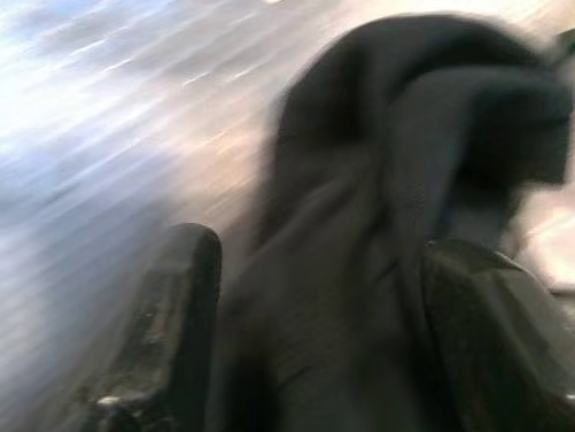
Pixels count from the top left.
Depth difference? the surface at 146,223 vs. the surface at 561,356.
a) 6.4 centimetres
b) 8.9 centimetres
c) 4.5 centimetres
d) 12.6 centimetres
d
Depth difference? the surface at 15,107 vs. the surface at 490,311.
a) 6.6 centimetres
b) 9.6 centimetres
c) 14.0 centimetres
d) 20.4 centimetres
a
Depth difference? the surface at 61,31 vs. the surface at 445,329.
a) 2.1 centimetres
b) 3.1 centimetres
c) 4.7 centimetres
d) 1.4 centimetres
c
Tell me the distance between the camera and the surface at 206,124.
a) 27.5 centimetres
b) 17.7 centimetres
b
